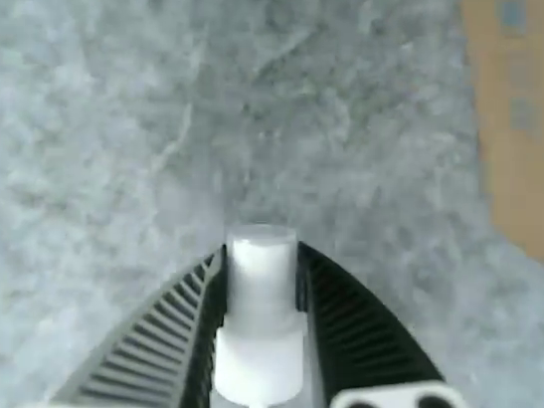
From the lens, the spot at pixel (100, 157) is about 5.2 in away.
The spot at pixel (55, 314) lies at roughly 5.7 in from the camera.
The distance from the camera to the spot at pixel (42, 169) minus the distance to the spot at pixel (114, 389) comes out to 2.0 in.
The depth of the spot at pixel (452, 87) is 4.8 in.
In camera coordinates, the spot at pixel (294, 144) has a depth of 4.9 in.
